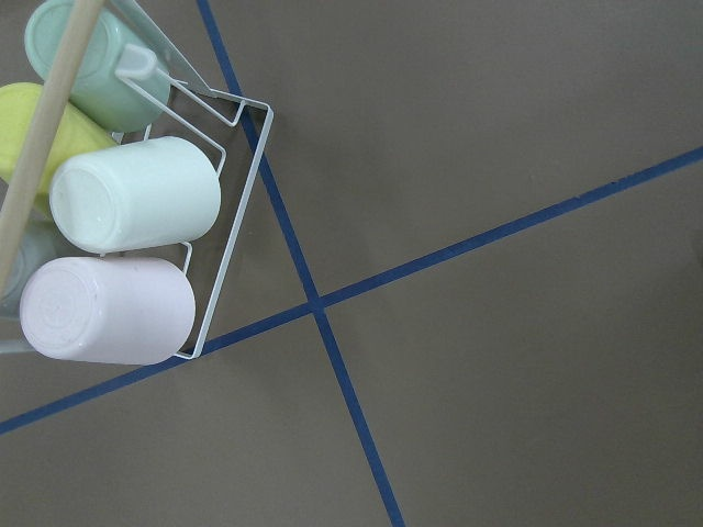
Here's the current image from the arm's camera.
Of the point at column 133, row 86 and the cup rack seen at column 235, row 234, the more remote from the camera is the cup rack seen at column 235, row 234.
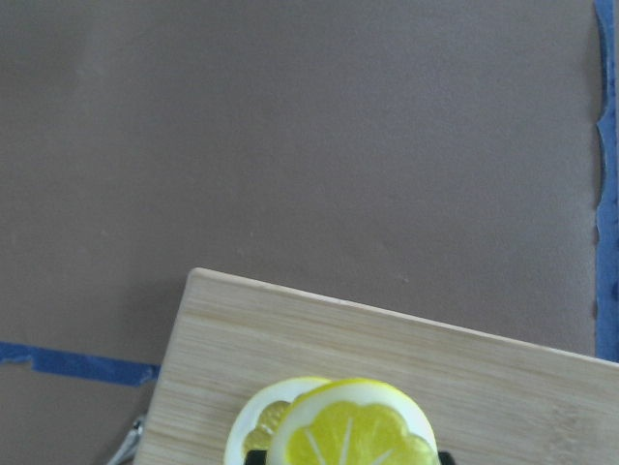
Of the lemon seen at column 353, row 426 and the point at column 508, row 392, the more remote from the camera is the point at column 508, row 392.
